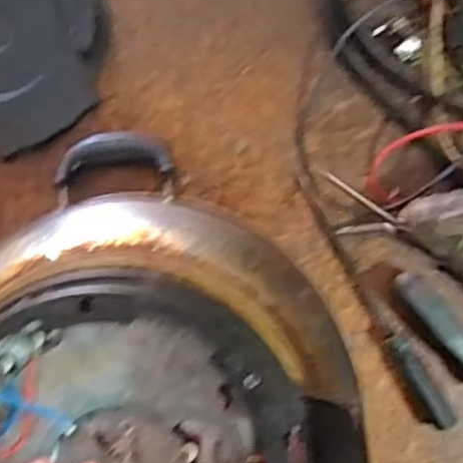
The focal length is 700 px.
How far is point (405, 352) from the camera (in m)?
0.523
